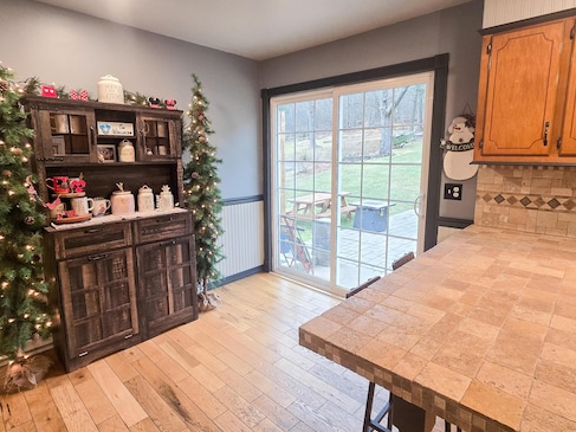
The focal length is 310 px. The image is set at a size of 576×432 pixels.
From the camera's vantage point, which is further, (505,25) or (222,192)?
(222,192)

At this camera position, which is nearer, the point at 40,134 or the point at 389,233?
the point at 40,134

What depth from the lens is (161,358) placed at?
2412 millimetres

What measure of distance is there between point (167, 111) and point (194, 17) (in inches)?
30.9

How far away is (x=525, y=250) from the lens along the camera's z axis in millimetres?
1740

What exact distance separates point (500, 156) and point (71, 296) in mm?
2990

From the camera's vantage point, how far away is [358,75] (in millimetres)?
2836

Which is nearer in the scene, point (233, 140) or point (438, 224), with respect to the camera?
point (438, 224)

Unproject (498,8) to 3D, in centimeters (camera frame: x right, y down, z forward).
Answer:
(130, -128, 186)

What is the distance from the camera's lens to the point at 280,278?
12.7ft

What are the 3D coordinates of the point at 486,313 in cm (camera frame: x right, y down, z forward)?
(69, 33, 109)

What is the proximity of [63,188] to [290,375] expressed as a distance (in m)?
2.05

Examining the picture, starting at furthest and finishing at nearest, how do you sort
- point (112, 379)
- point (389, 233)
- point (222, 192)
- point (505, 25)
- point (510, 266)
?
point (222, 192)
point (389, 233)
point (112, 379)
point (505, 25)
point (510, 266)

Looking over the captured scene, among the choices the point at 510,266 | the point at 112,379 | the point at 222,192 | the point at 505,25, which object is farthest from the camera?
the point at 222,192

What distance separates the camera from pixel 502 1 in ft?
6.06

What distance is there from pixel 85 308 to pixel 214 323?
1.03 metres

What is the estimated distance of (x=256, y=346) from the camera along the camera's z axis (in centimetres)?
253

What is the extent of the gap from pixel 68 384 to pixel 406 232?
9.16 feet

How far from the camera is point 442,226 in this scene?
252cm

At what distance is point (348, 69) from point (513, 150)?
1.64m

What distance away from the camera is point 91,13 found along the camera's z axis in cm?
244

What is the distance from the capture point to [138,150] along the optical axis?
257 cm

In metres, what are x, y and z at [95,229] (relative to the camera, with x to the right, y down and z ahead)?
(-1.36, 0.09, 2.25)
